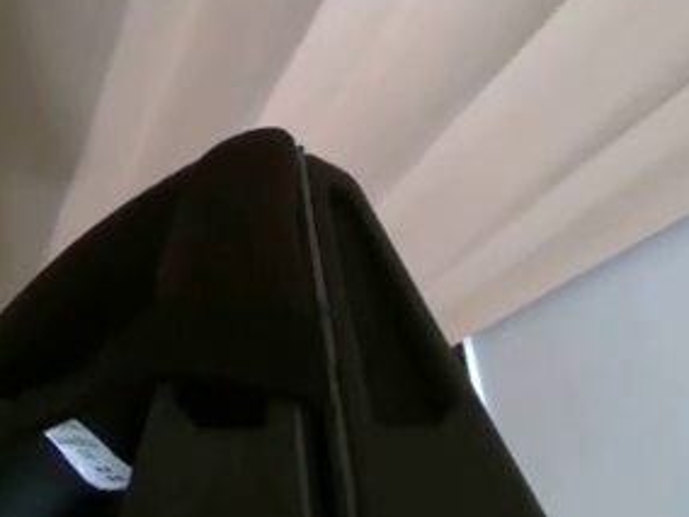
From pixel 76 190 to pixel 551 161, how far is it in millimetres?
494

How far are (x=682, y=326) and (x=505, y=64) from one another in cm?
47.0

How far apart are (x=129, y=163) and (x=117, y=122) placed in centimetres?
11.4

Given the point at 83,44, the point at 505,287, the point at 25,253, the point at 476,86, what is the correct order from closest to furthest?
the point at 83,44 < the point at 476,86 < the point at 25,253 < the point at 505,287

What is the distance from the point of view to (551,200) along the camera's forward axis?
92.6 centimetres

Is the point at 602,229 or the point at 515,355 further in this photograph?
the point at 515,355

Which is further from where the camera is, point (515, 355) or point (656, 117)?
point (515, 355)

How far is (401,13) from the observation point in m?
0.64

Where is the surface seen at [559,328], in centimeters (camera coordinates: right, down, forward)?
(30.2, 9.9, 118.6)

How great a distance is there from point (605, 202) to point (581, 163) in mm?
98

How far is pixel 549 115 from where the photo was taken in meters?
0.78

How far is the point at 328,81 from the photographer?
0.71 m

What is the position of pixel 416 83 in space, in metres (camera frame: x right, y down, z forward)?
(0.064, -0.159, 0.727)

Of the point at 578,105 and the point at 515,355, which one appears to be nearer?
the point at 578,105

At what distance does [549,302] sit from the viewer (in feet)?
3.93

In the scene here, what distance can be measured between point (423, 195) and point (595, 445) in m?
0.48

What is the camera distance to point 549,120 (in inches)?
31.08

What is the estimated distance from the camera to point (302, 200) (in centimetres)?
11.4

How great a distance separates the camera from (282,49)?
25.84 inches

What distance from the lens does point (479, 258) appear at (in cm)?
106.1

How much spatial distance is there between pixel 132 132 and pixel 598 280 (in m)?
0.67

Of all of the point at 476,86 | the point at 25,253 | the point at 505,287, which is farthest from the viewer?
the point at 505,287

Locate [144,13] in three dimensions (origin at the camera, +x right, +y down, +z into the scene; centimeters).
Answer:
(-14.7, -18.1, 56.0)
